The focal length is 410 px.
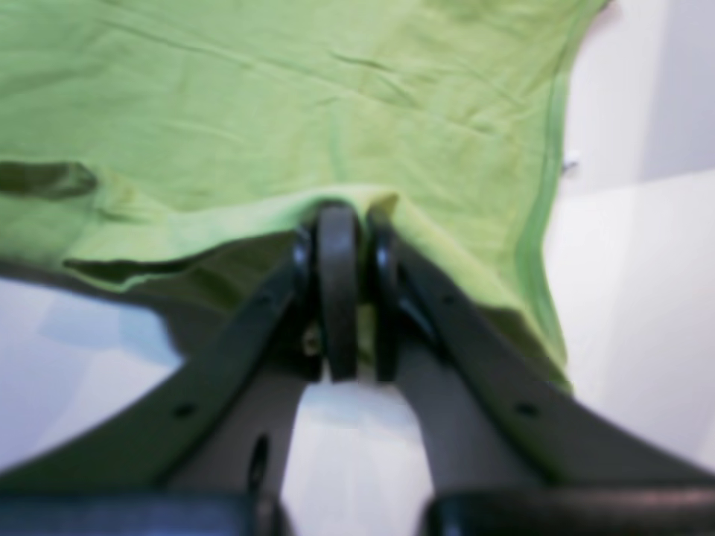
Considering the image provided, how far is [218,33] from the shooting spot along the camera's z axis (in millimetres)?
219

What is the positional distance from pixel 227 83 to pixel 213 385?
0.20 meters

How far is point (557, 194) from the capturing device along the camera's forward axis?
0.25 meters

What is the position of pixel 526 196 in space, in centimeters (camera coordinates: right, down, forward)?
(10.0, -4.2, 24.1)

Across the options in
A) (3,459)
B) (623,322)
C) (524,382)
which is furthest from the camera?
(623,322)

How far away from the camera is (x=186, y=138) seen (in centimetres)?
20.9

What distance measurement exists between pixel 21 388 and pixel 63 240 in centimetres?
6.9

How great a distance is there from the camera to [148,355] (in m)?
0.19

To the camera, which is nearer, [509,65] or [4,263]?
[4,263]

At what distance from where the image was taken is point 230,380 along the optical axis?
6.4 centimetres

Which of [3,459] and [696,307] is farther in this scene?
[696,307]

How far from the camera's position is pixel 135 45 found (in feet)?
0.69

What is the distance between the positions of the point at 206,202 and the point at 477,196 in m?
0.15

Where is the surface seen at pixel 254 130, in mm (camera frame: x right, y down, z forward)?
(-54, -73, 216)

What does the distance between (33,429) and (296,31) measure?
0.24 metres

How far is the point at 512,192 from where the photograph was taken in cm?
24.0

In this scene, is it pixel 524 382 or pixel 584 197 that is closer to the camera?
pixel 524 382

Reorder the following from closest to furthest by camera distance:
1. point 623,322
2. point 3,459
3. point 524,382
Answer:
point 524,382
point 3,459
point 623,322

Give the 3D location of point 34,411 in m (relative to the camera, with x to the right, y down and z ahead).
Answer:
(-0.146, 0.065, 0.183)

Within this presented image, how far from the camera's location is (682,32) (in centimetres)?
28.1

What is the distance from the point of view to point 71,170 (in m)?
0.19

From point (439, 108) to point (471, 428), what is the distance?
8.42 inches

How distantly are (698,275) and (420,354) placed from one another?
0.27m
